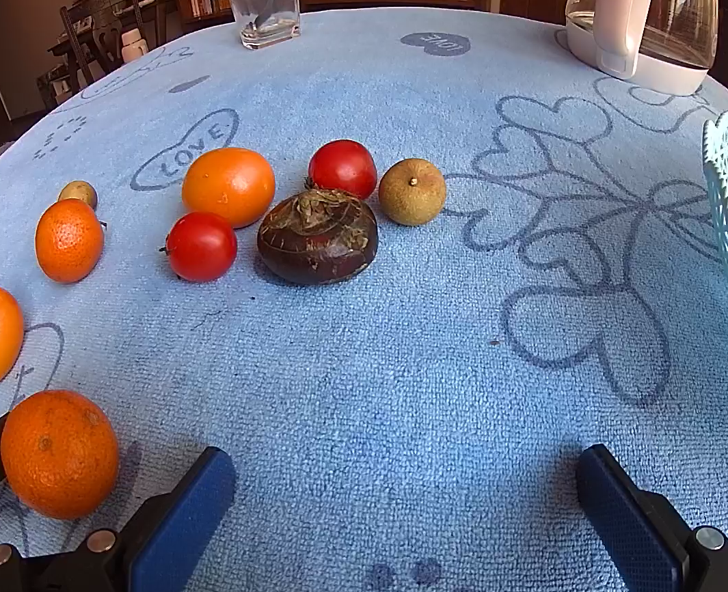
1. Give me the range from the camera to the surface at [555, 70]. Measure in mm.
Somewhere near 277 mm.
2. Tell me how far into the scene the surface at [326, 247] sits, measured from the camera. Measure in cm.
That's 13.8 cm.
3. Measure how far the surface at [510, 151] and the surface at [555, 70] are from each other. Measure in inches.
roughly 6.1 in
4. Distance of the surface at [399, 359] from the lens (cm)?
It's roughly 12.7 cm from the lens.
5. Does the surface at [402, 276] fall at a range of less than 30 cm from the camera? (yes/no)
Yes.
